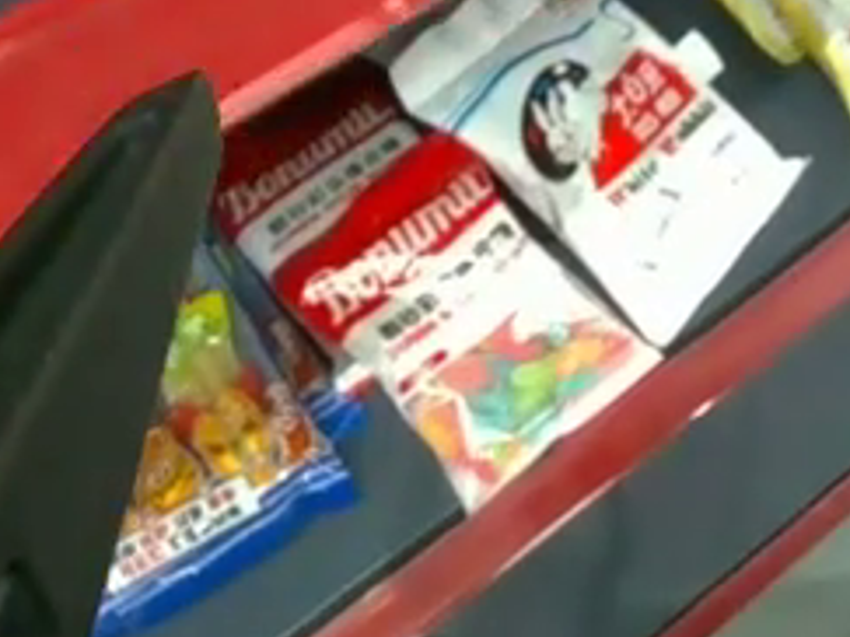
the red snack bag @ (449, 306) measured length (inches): 6.6
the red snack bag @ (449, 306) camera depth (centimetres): 59.4
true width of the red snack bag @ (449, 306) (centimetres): 10.6
